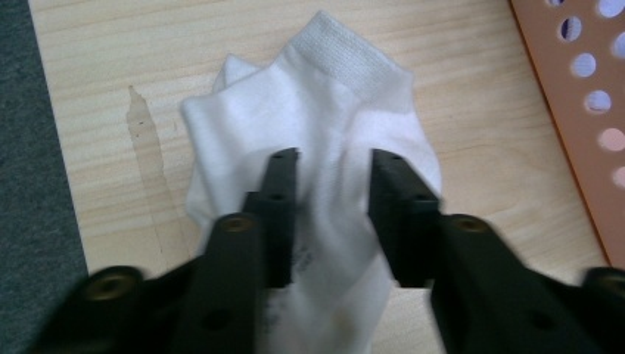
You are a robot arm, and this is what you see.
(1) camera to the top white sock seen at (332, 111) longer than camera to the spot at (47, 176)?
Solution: No
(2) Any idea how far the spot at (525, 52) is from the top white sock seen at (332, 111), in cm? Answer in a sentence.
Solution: In the real scene, the spot at (525, 52) and the top white sock seen at (332, 111) are separated by 10.3 cm, point to point.
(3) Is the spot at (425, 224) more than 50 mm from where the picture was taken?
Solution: Yes
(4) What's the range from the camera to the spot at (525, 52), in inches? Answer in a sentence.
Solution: From the lens, the spot at (525, 52) is about 5.7 in away.
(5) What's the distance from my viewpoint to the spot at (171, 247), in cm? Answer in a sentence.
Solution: From where the picture was taken, the spot at (171, 247) is about 12.2 cm away.
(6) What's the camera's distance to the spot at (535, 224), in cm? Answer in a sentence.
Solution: The camera is separated from the spot at (535, 224) by 13.8 cm.
